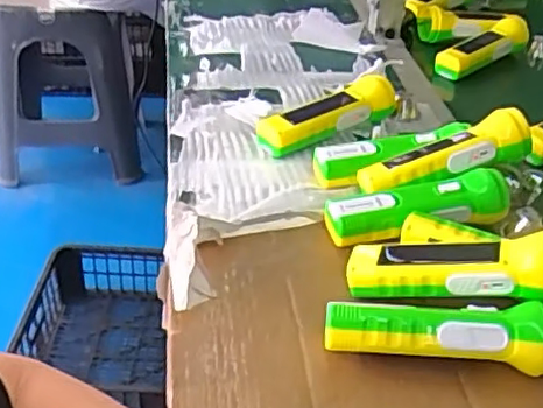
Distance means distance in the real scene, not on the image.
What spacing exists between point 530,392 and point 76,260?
3.851ft

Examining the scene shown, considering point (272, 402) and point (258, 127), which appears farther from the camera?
point (258, 127)

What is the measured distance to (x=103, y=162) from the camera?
6.040 feet

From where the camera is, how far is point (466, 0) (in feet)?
3.29

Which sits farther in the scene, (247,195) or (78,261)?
(78,261)

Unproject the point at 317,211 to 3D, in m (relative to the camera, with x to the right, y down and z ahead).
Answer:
(0.041, 0.007, 0.631)

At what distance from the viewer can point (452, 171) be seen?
2.030 feet

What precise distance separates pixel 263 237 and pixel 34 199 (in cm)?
129.2

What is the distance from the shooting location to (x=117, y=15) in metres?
1.50

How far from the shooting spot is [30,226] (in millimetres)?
1784

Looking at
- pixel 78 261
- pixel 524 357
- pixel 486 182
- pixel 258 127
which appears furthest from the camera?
pixel 78 261

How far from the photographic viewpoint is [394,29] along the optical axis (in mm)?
922

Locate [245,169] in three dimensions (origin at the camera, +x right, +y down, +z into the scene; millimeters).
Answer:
(-25, -33, 699)

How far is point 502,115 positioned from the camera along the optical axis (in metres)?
0.62

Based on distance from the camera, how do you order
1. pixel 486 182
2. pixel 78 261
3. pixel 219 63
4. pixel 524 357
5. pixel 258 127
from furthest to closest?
pixel 78 261, pixel 219 63, pixel 258 127, pixel 486 182, pixel 524 357

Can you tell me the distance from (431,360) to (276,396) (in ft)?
0.37

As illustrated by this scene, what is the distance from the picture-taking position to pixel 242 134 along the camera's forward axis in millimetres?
740

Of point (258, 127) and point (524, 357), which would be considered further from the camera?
point (258, 127)

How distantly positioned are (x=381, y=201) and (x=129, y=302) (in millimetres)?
1069

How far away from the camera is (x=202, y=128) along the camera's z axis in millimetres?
730

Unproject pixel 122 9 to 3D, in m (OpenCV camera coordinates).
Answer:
(-0.303, -0.398, 1.484)

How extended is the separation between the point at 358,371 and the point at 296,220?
0.538ft

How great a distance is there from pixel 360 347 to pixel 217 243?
6.66 inches
